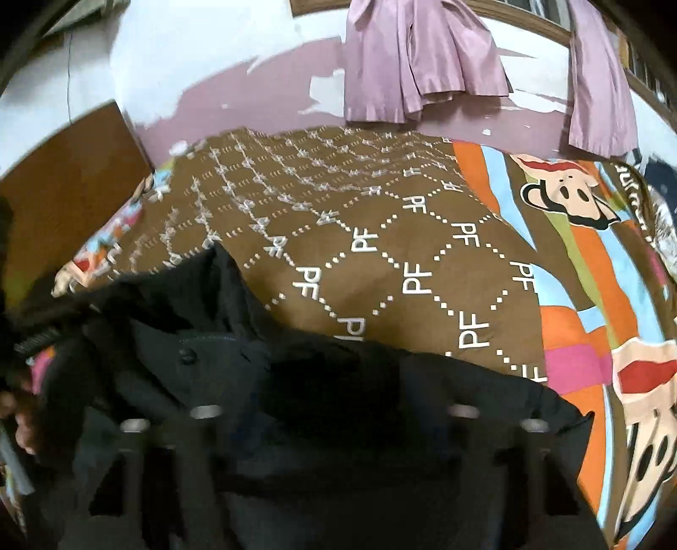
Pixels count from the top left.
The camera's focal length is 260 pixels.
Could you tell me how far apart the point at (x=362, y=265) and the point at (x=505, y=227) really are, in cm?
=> Just about 16.6 cm.
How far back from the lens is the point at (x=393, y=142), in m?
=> I'd estimate 0.550 m.
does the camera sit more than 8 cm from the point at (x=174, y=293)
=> yep
